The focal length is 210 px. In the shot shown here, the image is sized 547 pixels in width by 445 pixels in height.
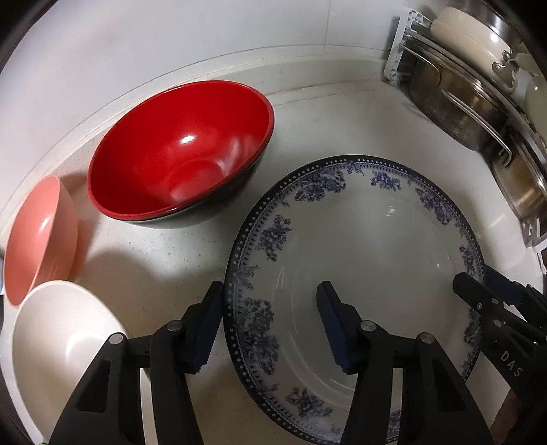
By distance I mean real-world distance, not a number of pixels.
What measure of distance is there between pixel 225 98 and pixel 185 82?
0.087 meters

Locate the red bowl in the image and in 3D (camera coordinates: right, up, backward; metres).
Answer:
[181, 151], at (-0.072, 0.065, -0.148)

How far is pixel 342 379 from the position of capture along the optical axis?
0.326 ft

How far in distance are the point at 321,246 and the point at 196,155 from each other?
0.117 metres

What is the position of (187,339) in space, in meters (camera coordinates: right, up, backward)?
(-0.033, -0.041, -0.070)

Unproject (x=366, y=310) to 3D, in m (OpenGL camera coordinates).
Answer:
(0.060, -0.048, -0.116)

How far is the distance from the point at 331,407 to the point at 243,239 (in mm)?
116

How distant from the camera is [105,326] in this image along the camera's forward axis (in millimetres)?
109

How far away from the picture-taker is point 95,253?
0.436ft

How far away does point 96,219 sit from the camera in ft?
0.480

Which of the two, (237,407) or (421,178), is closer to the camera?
(237,407)

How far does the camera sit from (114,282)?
0.406 ft

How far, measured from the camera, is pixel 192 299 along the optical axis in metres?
0.122

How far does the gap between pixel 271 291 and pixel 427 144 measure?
0.254m

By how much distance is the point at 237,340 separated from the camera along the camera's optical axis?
0.331ft

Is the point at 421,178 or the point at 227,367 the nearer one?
the point at 227,367

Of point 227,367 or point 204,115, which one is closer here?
point 227,367

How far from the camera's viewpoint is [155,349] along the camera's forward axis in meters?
0.060

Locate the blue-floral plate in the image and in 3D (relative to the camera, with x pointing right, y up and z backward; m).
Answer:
(376, 260), at (0.071, -0.019, -0.130)
